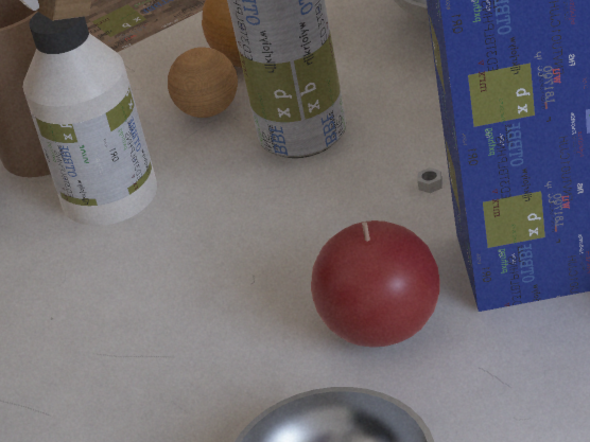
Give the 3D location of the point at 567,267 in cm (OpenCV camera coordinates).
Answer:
(13.4, 2.3, 79.2)

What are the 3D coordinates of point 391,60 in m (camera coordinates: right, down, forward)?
(0.059, -0.099, 0.988)

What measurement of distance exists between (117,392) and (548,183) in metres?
0.24

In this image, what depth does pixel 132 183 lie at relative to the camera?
0.90m

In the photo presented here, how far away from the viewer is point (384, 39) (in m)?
1.01

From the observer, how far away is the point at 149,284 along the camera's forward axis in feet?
2.83

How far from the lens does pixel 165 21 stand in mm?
2225

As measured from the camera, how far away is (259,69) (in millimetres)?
888

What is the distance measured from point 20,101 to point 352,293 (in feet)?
0.86

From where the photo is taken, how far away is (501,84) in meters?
0.72

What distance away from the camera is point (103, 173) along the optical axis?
88.6 centimetres

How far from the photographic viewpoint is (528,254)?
0.78m

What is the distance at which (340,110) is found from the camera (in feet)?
3.03

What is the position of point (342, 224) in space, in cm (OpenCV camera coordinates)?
(2.6, 0.2, 87.6)

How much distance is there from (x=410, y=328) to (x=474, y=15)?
0.536 ft
